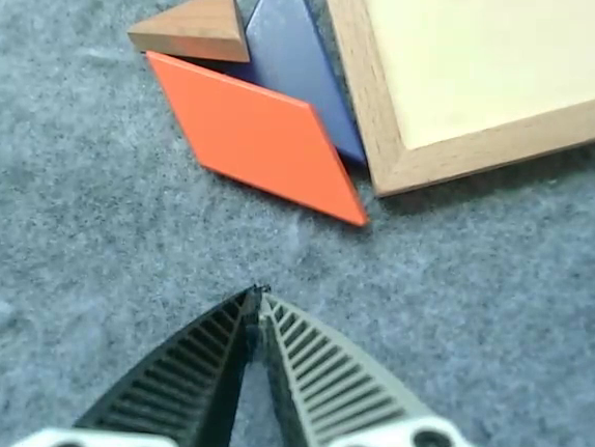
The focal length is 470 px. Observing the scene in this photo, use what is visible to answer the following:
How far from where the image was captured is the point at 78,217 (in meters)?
0.139

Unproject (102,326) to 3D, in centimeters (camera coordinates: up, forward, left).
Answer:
(-3.0, 13.7, 5.7)

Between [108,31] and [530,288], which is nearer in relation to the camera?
[530,288]

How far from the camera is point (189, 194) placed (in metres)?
0.135

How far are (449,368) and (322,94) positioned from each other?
3.09 inches

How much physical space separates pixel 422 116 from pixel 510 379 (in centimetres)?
7.1

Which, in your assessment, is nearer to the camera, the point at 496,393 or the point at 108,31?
the point at 496,393

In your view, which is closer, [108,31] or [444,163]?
[444,163]

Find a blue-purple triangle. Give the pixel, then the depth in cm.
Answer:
(298,63), 12.6 cm

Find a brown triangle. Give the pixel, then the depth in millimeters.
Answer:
(199,28), 125 millimeters

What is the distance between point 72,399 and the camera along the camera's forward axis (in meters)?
0.136

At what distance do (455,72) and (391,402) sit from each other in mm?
87

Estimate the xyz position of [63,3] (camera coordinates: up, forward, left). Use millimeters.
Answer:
(69, 147, 73)

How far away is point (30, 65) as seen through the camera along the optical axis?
0.146 meters

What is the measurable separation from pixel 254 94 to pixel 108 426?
80mm

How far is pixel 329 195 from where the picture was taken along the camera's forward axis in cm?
11.7

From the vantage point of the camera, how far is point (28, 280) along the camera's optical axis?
0.461ft

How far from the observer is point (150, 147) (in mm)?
138

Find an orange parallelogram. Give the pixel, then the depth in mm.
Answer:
(257, 135), 119 mm

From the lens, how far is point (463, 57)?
126 mm
